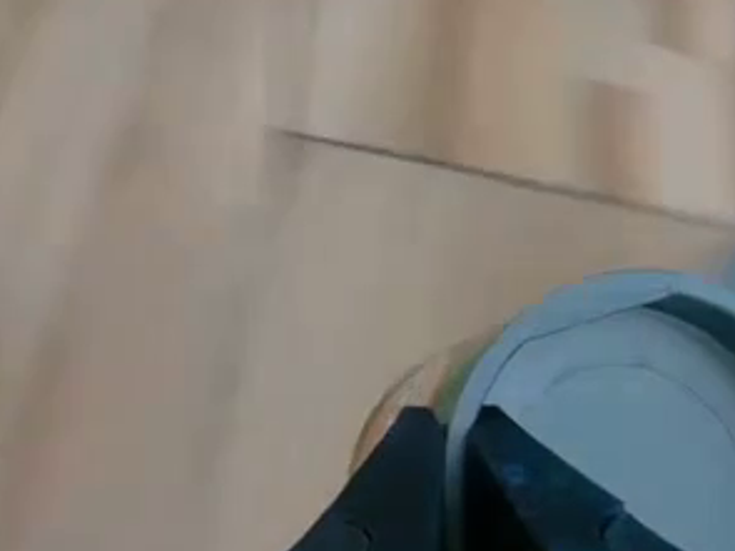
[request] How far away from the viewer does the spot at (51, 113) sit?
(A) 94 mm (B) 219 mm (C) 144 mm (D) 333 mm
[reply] D
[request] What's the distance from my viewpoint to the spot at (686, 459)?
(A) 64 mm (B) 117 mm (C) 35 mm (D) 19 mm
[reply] B
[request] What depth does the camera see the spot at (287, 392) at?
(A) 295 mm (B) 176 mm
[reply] A
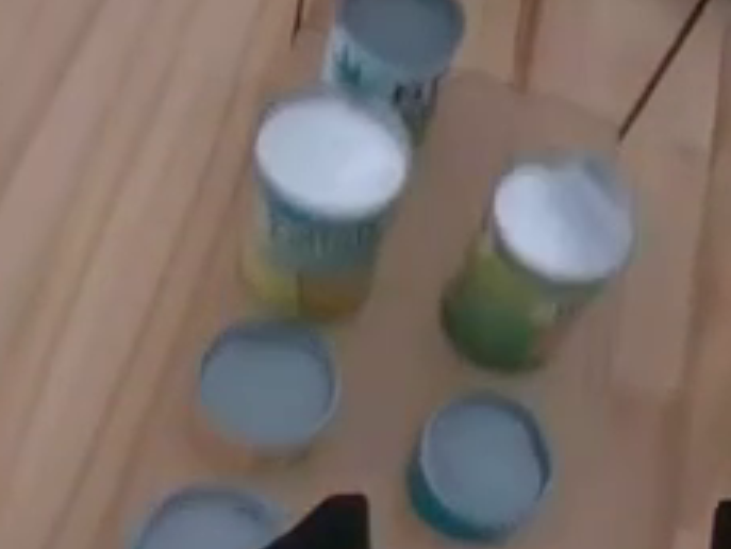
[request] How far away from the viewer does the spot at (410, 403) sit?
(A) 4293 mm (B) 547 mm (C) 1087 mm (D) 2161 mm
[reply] B
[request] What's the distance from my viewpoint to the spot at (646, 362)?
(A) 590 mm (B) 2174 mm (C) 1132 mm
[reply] A
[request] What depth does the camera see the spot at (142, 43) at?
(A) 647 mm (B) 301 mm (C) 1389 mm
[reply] A
